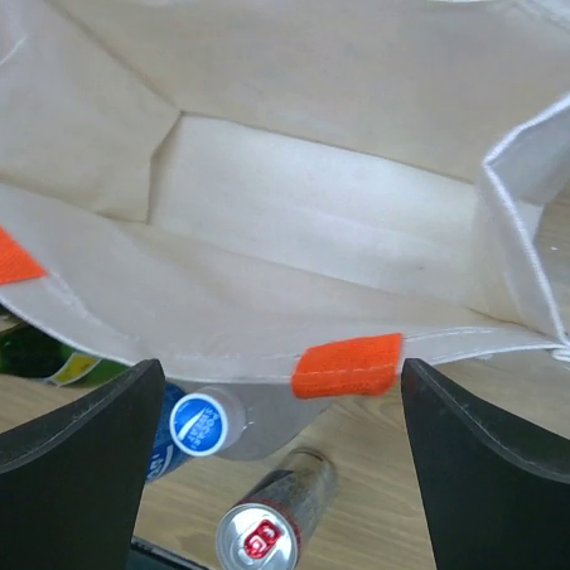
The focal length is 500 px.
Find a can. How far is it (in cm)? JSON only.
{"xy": [266, 530], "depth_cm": 29.5}
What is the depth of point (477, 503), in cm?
8.5
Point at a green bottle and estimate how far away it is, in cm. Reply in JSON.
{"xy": [23, 352], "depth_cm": 32.0}
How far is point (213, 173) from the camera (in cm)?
45.1
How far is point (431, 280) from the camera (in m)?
0.404
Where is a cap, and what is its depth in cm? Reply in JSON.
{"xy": [208, 419], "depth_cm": 22.6}
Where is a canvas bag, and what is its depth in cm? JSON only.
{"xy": [244, 183], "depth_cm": 44.5}
